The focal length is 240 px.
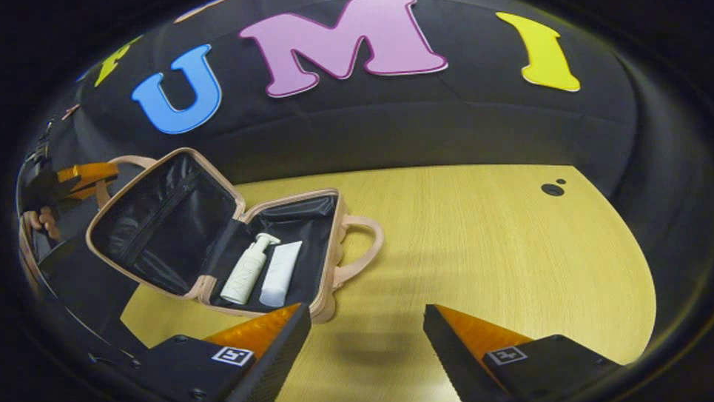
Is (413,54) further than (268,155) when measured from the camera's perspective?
No

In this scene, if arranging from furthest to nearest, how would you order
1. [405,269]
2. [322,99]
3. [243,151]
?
1. [243,151]
2. [322,99]
3. [405,269]

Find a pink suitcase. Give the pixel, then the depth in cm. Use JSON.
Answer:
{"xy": [331, 246], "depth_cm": 33.6}

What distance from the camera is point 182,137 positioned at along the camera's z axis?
514 millimetres

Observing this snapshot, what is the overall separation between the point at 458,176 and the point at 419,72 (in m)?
0.275

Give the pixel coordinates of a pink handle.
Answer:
(360,250)

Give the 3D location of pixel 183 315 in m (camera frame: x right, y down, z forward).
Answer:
(-0.355, 0.248, 0.326)

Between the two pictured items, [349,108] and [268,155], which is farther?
[268,155]

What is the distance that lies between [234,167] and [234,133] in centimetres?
14.6

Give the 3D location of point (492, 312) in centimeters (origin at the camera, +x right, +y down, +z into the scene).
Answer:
(17.8, 16.1, 23.9)

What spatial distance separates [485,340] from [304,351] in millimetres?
269

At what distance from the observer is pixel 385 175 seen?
0.579 meters

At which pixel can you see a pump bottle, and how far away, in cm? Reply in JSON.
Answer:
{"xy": [245, 270], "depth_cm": 37.1}

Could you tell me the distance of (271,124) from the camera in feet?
1.636

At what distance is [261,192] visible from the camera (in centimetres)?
67.7

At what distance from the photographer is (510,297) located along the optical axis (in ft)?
0.811

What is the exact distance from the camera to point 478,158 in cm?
51.3

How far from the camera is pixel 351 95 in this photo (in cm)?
43.2

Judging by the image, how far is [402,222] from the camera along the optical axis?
1.403 ft

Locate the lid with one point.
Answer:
[160, 220]

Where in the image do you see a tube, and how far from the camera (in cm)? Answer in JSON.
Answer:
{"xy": [280, 274], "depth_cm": 36.7}

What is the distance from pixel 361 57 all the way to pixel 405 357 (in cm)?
54.0
